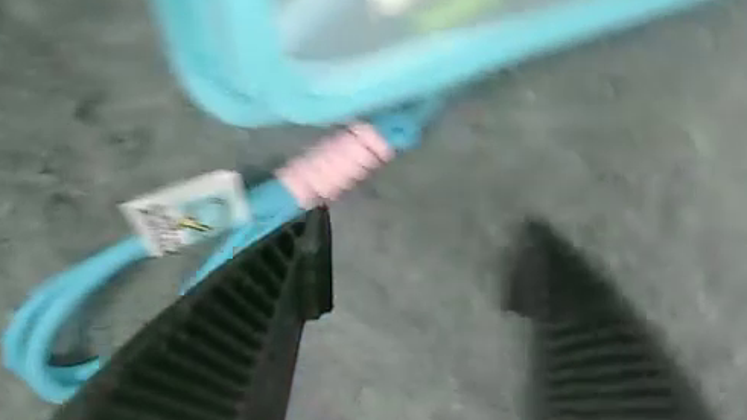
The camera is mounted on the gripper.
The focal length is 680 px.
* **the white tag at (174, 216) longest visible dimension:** 0.034 m.
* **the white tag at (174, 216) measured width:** 0.018 m.
